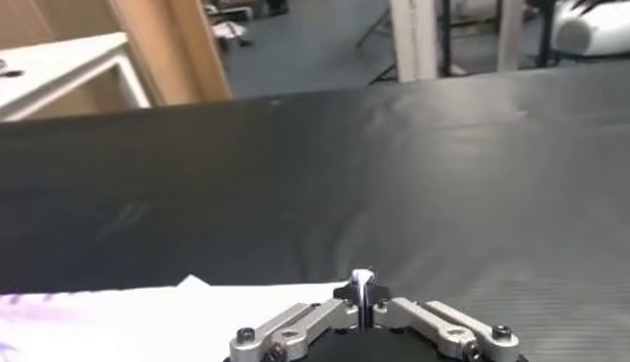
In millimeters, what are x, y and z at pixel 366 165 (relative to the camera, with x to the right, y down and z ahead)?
(47, -14, 348)

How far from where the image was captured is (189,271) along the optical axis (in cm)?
28.5

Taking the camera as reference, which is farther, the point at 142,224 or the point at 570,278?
the point at 142,224

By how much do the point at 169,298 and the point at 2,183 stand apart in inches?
13.74

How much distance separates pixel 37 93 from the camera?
2.973 feet

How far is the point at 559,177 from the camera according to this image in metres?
0.281

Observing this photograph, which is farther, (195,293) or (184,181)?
(184,181)

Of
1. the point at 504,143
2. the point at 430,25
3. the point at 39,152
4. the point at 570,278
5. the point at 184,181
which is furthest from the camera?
the point at 430,25

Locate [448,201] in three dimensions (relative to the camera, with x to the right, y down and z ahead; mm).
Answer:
(101, 15, 287)

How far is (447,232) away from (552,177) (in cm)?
10.0

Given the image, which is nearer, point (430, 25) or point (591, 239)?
point (591, 239)

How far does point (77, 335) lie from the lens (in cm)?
25.0

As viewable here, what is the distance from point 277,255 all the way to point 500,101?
278mm

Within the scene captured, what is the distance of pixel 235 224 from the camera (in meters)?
0.319

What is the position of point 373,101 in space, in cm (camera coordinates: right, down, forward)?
(6.8, -9.0, 44.8)

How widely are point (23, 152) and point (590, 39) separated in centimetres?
259.9

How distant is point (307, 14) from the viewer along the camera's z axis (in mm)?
4606

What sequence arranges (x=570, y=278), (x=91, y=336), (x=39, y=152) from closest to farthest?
(x=570, y=278), (x=91, y=336), (x=39, y=152)

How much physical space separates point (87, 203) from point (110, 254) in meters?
0.100

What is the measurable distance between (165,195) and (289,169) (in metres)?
0.120

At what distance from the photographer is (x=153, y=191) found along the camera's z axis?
388mm

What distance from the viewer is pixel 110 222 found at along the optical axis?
36.0 cm

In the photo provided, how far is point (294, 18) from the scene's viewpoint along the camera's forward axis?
462.3cm
